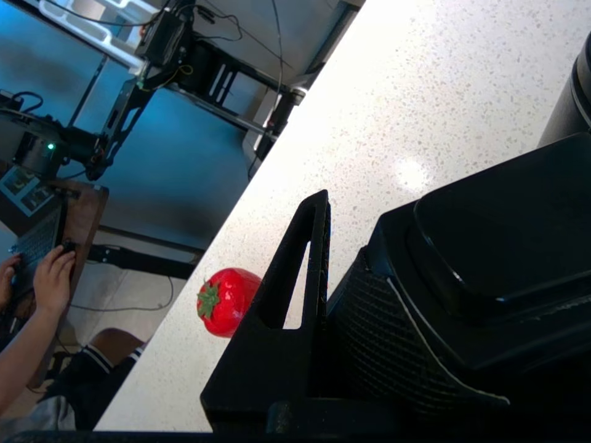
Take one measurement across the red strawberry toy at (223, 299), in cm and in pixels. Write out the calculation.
True size ≈ 7.4 cm
Endpoints: (208, 330), (239, 268)
Apparent size = √((239 − 208)² + (330 − 268)²) = 69 px
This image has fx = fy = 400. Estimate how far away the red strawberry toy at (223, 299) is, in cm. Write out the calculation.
Depth = focal length × true size / apparent size = 400 × 7.4 / 69 = 42.9 cm
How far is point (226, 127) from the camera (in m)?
1.74
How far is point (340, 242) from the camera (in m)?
0.43
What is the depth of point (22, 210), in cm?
122.0
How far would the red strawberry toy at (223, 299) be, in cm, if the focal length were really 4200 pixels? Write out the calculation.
Depth = focal length × true size / apparent size = 4200 × 7.4 / 69 = 450.4 cm
